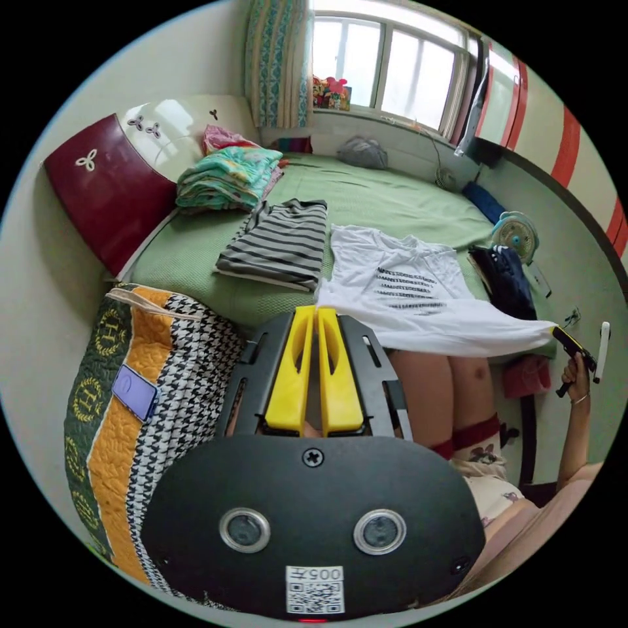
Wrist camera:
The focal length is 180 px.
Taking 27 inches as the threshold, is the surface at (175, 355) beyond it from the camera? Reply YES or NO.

NO

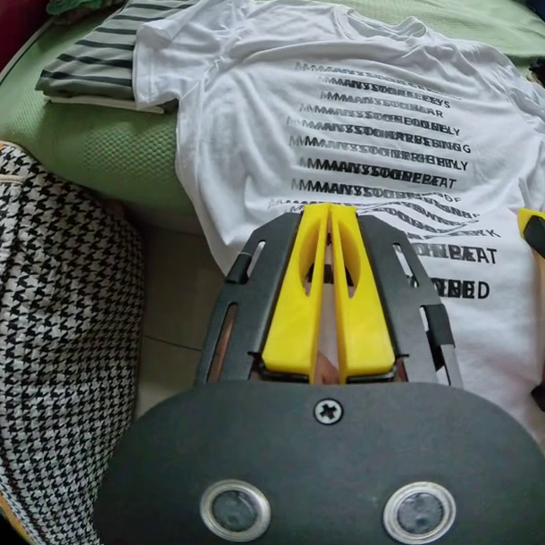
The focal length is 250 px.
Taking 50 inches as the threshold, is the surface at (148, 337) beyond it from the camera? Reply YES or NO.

NO

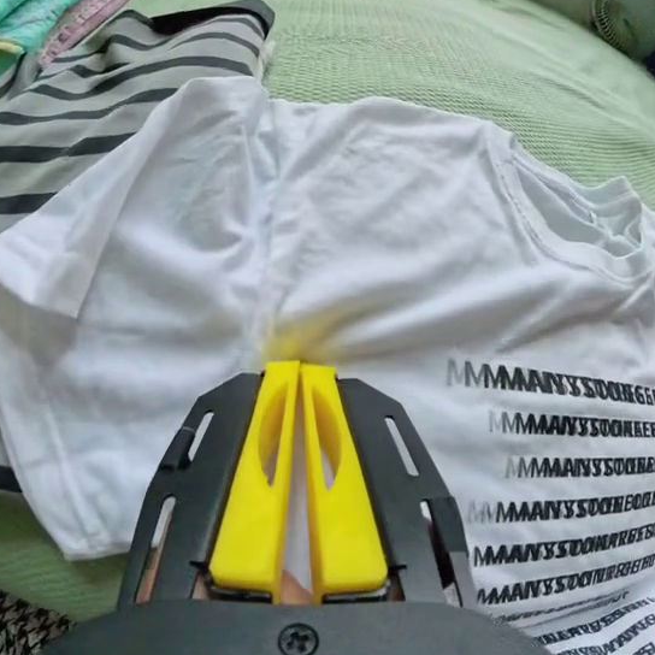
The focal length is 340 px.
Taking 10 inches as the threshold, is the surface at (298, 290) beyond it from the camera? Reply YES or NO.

NO

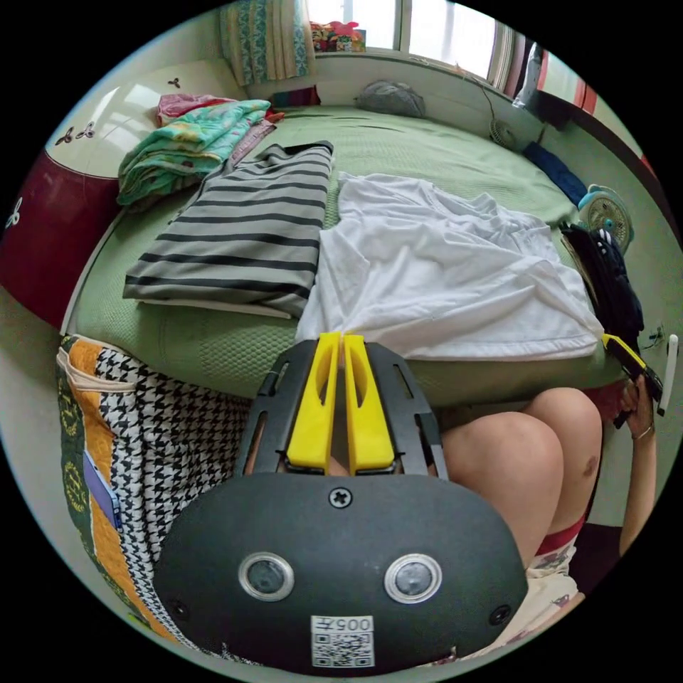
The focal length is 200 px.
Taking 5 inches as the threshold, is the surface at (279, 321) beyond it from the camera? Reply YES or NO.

YES

